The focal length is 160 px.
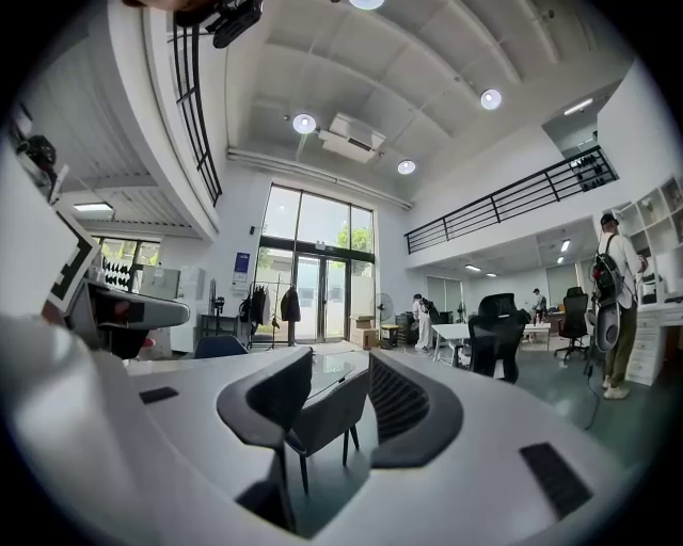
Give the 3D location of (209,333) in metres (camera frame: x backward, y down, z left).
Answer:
(-2.762, 1.314, 2.781)

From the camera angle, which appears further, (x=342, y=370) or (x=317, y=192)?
(x=317, y=192)

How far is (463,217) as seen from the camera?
12.600ft

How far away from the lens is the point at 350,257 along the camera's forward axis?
5.06 m

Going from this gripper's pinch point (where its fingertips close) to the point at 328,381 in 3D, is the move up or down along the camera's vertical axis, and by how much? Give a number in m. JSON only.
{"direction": "down", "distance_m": 0.487}

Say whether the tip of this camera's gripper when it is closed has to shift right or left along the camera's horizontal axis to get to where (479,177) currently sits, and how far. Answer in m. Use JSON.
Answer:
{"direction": "right", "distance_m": 3.885}

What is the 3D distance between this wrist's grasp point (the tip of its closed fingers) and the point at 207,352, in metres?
1.31

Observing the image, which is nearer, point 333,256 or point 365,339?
point 365,339

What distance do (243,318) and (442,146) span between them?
7737 millimetres

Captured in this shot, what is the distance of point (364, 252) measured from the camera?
533.9cm

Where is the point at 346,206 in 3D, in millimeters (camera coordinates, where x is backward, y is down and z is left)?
(-5410, -2275, -192)

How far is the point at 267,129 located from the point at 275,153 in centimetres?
78.2

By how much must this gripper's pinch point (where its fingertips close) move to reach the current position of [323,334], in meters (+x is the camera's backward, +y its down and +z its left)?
(-4.196, 1.692, 0.461)

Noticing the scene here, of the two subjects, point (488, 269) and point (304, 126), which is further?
point (488, 269)

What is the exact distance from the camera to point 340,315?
4.65 metres

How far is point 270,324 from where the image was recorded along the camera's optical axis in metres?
3.82

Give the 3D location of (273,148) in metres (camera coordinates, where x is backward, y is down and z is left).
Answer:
(-4.128, -3.837, 2.091)

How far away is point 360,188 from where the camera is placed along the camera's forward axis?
5027 millimetres

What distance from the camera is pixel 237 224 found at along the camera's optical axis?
358.0 centimetres

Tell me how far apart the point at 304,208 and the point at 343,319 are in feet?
11.65

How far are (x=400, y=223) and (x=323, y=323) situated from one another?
4.66m

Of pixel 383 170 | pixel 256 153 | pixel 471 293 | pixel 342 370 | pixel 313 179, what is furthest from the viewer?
pixel 471 293

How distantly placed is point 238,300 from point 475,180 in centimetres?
695.5

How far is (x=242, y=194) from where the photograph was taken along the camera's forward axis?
3740 millimetres

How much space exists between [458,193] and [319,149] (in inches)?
178.85

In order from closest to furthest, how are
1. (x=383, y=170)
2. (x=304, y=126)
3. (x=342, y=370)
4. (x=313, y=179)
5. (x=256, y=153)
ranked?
1. (x=342, y=370)
2. (x=304, y=126)
3. (x=256, y=153)
4. (x=313, y=179)
5. (x=383, y=170)

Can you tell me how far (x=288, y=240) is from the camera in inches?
169.49
